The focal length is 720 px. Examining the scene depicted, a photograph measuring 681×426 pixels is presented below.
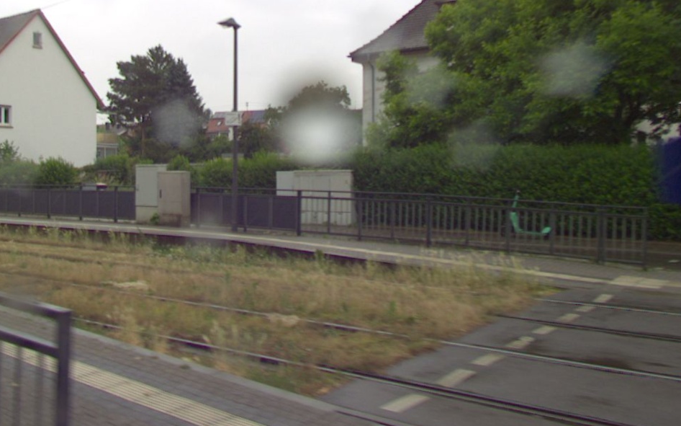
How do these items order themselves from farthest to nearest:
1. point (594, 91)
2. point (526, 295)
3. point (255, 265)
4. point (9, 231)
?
point (594, 91), point (9, 231), point (255, 265), point (526, 295)

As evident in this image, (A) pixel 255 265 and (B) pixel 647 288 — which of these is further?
(A) pixel 255 265

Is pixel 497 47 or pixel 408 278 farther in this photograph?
pixel 497 47

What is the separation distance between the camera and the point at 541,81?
19.0 m

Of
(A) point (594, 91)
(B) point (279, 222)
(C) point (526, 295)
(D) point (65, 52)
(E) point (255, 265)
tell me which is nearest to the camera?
(C) point (526, 295)

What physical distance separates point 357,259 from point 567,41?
36.3 feet

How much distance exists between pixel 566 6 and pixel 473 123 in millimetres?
4452

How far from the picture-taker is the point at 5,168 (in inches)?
1343

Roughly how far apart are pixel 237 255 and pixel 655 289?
6334 millimetres

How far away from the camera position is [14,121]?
43377mm

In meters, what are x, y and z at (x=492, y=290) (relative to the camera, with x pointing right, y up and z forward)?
(1.96, -0.99, 10.23)

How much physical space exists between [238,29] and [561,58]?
796cm

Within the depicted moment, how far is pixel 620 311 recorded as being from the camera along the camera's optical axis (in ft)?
29.6

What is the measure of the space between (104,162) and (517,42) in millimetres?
32603

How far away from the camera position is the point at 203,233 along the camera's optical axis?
1640cm

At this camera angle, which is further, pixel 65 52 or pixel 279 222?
pixel 65 52

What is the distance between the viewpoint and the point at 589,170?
18045 millimetres

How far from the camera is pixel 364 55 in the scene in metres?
34.1

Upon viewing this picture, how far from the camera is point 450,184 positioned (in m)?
19.7

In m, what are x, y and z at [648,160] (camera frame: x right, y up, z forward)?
(6.73, 1.19, 17.62)

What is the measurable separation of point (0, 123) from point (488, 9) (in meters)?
32.8

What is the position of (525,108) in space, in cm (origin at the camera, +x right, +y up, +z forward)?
(483, 277, 2041)

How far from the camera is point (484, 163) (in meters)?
19.4
